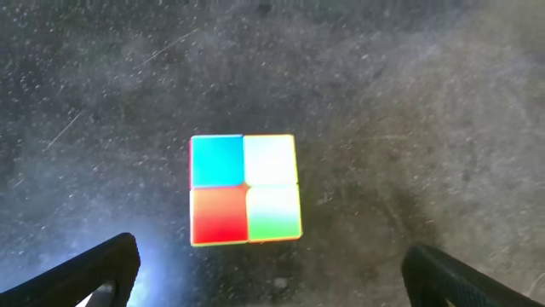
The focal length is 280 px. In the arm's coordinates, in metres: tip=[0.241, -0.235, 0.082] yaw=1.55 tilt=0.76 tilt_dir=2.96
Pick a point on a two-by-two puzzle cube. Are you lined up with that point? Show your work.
Two-by-two puzzle cube: at (245, 189)
Going straight down, the gripper lands at: (263, 238)
Gap right in the picture ≈ -0.009 m
Gap up in the picture ≈ 0.022 m
Picture right, in the arm's axes = (cos(yaw), sin(yaw)) = (cos(1.55), sin(1.55)) = (0.021, 1.000)
Picture up, in the arm's axes = (-sin(yaw), cos(yaw)) = (-1.000, 0.021)
Move = gap right × picture right + gap up × picture up = -0.009 × (0.021, 1.000) + 0.022 × (-1.000, 0.021) = (-0.022, -0.009) m
Target = tip + move = (0.241, -0.235) + (-0.022, -0.009) = (0.219, -0.244) m
Distance to move = √((-0.022)² + (-0.009)²) = 0.024 m
Lined up (within 0.02 m)? 0.024 ≥ 0.02, so no
